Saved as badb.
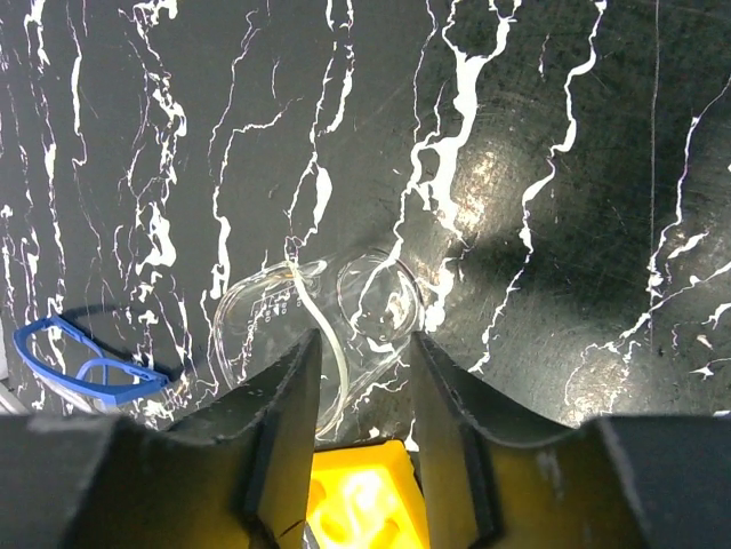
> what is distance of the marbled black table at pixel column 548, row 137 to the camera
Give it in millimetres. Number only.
151
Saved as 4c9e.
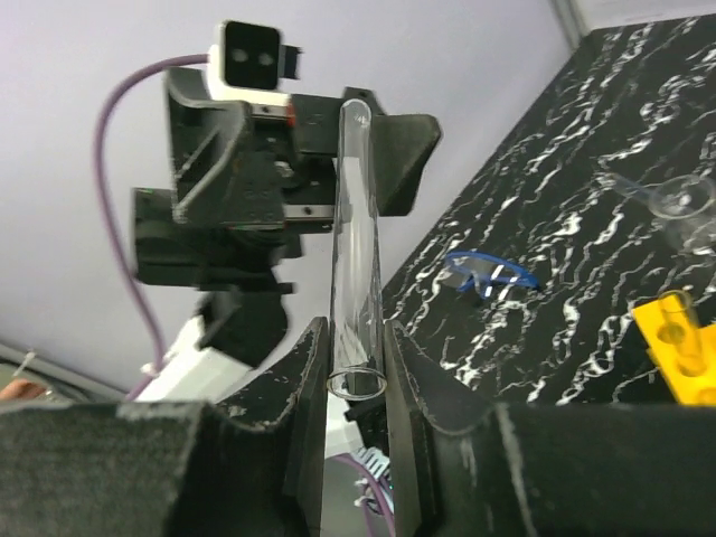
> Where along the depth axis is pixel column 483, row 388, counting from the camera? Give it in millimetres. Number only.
88
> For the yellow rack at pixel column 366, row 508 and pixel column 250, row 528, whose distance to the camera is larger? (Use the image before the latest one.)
yellow rack at pixel column 366, row 508
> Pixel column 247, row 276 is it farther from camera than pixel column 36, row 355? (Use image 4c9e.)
no
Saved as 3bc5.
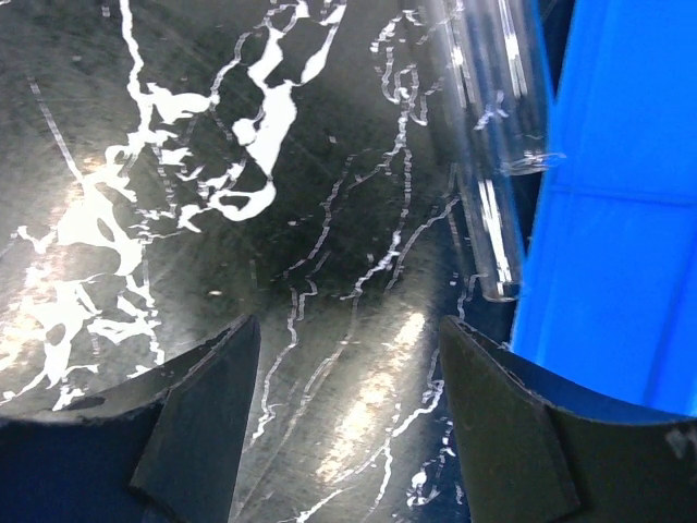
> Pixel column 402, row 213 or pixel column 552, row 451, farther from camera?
pixel column 402, row 213
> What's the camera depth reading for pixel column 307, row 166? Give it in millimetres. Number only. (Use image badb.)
206
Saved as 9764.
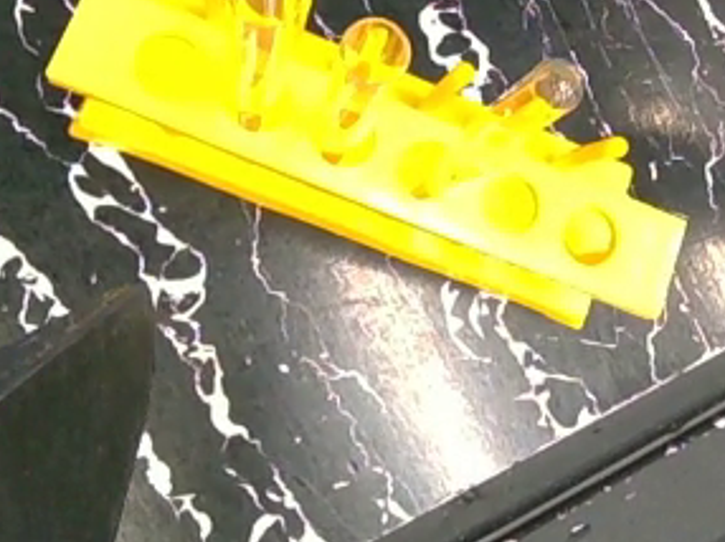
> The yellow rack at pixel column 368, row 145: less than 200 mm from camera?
no
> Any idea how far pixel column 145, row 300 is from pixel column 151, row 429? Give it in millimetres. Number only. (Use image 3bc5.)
98
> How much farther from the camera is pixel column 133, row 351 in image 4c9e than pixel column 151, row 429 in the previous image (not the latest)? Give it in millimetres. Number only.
607
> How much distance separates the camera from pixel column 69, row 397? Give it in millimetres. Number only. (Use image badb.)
324
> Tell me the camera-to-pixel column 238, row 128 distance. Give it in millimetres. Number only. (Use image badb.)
221
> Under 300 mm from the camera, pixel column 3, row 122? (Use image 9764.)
no
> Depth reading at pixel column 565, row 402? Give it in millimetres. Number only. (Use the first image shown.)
173
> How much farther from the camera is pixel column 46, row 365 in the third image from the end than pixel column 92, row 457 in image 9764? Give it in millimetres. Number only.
475
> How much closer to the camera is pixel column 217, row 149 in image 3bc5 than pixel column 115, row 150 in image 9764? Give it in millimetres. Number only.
273
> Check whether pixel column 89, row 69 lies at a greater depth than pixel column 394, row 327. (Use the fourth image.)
no
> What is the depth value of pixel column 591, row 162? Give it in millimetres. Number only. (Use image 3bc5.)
151
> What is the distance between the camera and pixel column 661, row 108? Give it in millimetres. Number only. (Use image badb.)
133
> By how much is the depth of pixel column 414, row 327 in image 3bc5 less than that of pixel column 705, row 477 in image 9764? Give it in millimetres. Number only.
268
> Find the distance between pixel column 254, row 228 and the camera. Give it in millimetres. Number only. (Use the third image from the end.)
247
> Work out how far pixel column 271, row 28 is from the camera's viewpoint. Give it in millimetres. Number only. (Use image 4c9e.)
298
